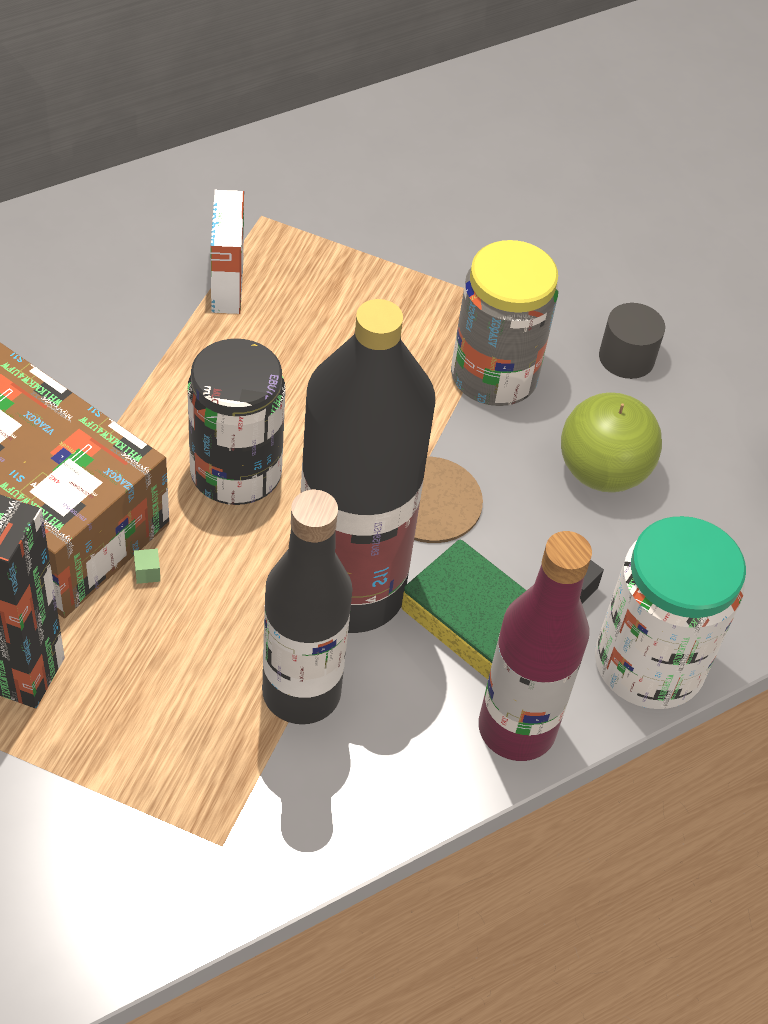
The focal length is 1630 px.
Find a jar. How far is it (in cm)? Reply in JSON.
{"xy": [670, 612], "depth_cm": 114.8}
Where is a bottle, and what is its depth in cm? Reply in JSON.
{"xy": [370, 456], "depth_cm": 109.3}
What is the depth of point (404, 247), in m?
1.527
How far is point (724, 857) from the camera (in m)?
2.130
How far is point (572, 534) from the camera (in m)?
1.056
